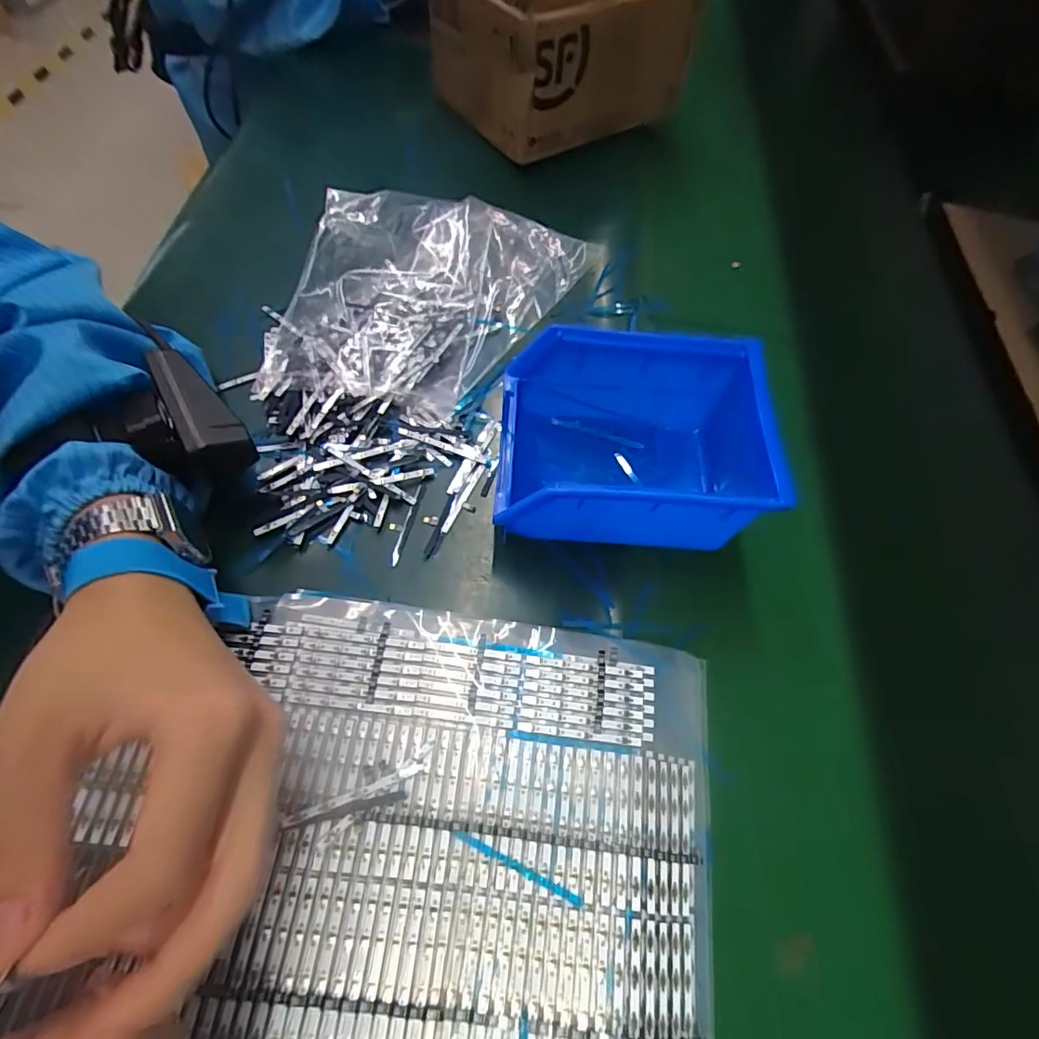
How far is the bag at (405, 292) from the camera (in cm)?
37.2
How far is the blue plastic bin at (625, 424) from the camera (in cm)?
29.8
